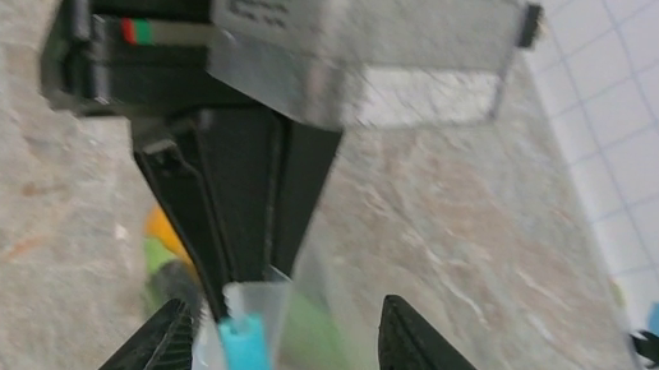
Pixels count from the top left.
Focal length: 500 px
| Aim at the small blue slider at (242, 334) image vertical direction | Down |
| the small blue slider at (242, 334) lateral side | Left |
